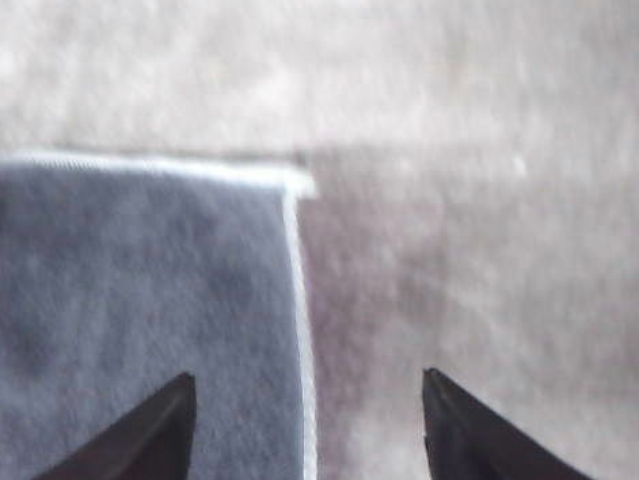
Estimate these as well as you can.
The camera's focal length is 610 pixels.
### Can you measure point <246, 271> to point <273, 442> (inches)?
about 2.3 inches

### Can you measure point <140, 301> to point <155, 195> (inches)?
about 1.7 inches

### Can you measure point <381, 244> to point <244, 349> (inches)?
about 2.4 inches

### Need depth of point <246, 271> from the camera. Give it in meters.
about 0.213 meters

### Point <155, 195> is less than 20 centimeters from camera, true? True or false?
false

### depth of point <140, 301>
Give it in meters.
about 0.238 meters

